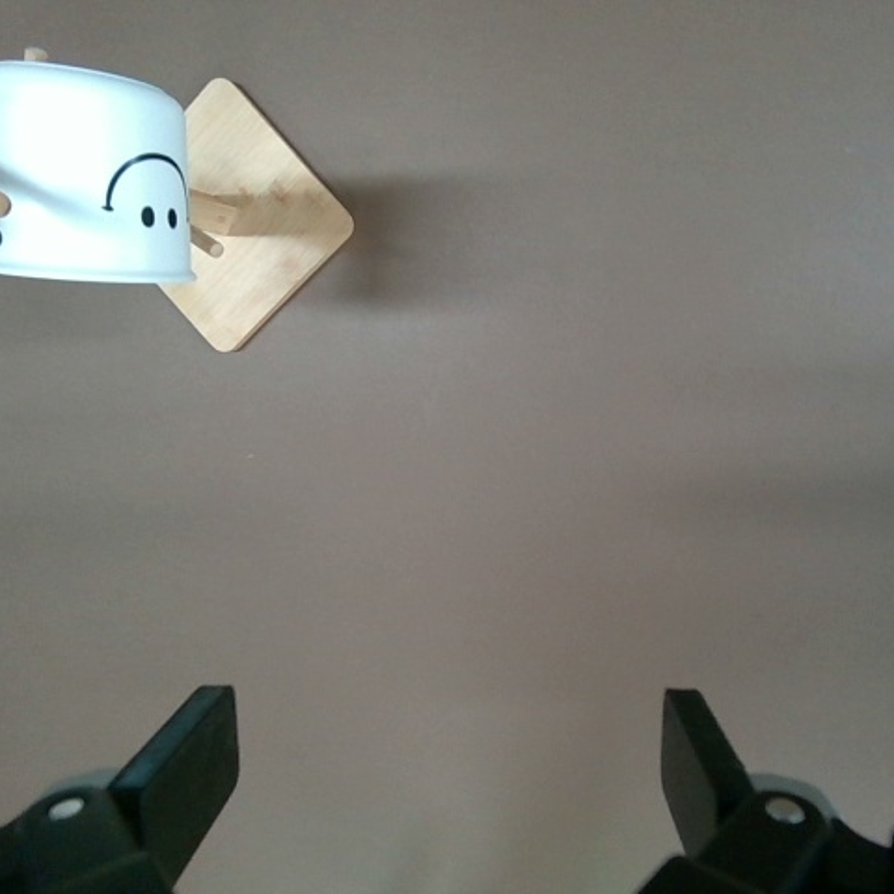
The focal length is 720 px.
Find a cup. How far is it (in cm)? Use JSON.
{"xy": [82, 144], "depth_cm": 30.1}
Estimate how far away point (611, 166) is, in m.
0.55
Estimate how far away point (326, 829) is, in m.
0.69
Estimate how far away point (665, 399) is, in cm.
57.4
